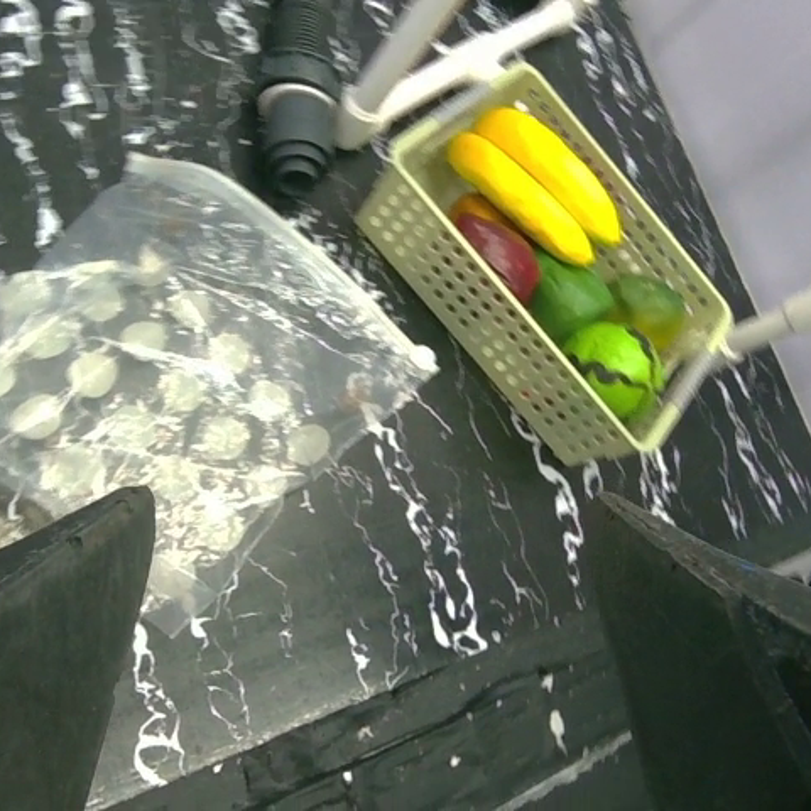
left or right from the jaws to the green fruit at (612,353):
right
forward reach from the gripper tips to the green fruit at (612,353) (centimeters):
29.3
